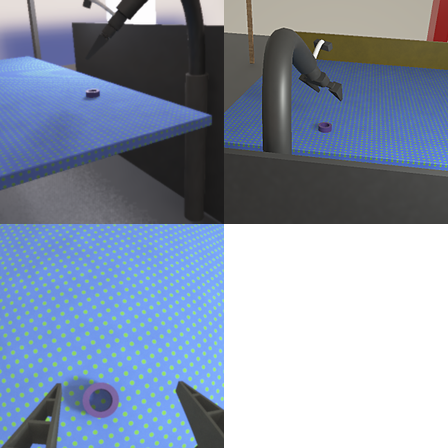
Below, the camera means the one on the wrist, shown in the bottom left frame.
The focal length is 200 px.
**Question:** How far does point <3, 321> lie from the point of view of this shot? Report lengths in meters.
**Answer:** Somewhere near 0.301 meters.

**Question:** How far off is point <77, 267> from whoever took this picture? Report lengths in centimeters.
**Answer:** It's 35.0 centimeters away.

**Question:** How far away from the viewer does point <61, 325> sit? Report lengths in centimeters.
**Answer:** Its depth is about 31.1 centimeters.

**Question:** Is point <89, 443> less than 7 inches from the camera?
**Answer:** no

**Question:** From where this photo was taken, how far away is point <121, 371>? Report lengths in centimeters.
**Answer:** About 29.8 centimeters from the camera.

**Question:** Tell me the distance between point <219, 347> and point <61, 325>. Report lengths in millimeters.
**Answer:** It comes to 280 millimeters.

